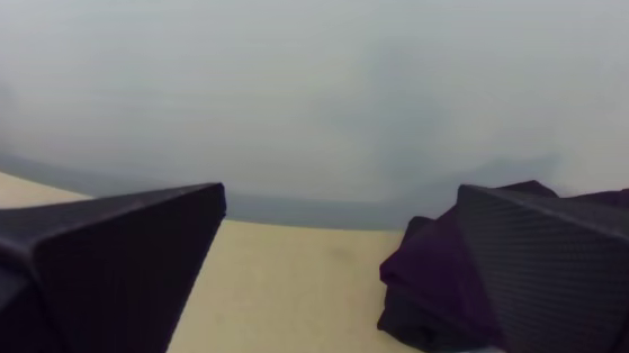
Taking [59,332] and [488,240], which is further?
[488,240]

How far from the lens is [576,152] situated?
53.6cm

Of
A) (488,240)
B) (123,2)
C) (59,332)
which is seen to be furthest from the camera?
(123,2)

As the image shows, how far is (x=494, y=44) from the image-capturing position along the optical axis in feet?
1.427

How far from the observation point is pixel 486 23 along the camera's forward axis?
41.7 cm

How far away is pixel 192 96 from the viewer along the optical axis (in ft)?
1.809

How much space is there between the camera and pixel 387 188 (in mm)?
624

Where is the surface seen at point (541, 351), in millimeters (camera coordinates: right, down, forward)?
(46, 40, 66)

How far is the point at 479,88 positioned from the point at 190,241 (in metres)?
0.484

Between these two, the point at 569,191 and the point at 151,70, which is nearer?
the point at 151,70

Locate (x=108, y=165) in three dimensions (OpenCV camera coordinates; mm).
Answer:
(-408, -3, 692)

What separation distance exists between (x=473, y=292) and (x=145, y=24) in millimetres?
527

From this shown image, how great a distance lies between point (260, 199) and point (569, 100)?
0.532m

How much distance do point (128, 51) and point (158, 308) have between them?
0.542 m

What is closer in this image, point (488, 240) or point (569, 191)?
point (488, 240)

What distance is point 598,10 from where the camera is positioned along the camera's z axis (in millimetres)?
375

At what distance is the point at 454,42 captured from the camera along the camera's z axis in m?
0.442

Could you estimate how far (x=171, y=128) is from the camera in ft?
1.970

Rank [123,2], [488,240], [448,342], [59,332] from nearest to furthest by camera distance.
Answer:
1. [59,332]
2. [488,240]
3. [448,342]
4. [123,2]

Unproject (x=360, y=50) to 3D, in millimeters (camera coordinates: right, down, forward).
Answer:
(58, -159, 468)

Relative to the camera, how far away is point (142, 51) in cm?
51.0

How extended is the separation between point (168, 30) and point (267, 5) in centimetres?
15.3

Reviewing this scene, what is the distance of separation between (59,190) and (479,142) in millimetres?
690
